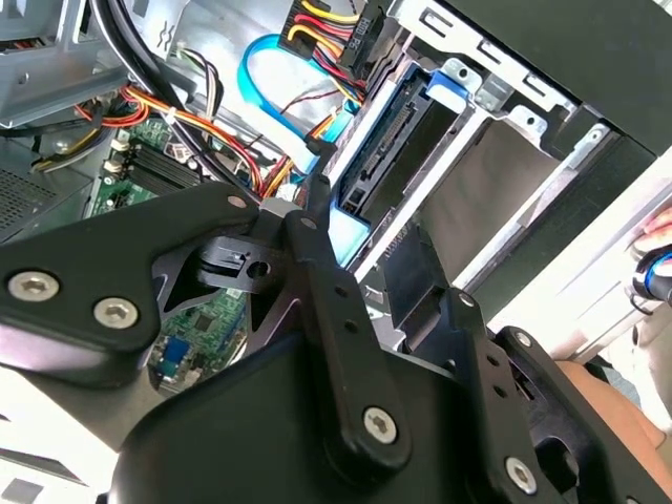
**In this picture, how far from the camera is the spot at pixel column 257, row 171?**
Somewhere near 27.3 cm.

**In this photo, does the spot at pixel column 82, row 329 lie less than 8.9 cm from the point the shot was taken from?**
Yes.

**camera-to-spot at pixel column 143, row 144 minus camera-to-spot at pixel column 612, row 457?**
Depth difference is 24.3 cm.

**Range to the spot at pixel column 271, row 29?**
Approximately 30.0 cm.

